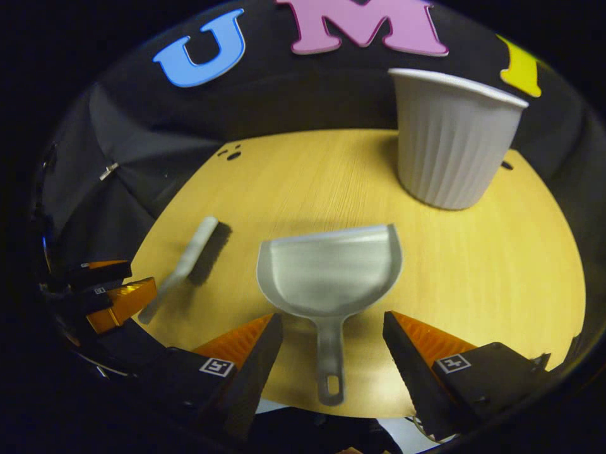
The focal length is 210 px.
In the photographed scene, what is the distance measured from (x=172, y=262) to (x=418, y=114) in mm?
530

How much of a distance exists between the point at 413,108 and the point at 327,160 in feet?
0.90

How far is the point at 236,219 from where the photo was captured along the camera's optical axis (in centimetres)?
39.6

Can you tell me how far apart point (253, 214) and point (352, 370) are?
1.132 feet

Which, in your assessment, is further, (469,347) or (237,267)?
(237,267)

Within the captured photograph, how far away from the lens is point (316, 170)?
1.416ft

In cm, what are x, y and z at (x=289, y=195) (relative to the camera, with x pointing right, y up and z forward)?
(-2.8, 7.2, 40.1)

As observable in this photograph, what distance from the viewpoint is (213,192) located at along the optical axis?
485 millimetres

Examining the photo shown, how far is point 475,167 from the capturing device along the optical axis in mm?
184

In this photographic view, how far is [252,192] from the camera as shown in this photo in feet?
1.44

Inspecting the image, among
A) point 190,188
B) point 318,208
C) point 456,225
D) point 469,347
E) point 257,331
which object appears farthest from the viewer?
point 190,188

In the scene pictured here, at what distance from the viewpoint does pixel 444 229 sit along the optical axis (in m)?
0.26

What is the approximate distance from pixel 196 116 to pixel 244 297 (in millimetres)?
579

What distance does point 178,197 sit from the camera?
52.8 centimetres

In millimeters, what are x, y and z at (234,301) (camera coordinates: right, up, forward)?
(-110, -129, 283)

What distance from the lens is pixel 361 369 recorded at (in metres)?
0.18

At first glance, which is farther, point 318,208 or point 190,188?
point 190,188

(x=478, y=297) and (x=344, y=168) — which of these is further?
(x=344, y=168)

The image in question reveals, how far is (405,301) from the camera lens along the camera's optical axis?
22.0 cm

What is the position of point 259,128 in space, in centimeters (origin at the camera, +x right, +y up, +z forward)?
(-14.5, 34.1, 54.7)

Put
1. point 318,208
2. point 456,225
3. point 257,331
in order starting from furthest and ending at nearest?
point 318,208 → point 456,225 → point 257,331

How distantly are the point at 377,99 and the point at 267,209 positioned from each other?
1.225ft

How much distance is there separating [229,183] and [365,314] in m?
0.46
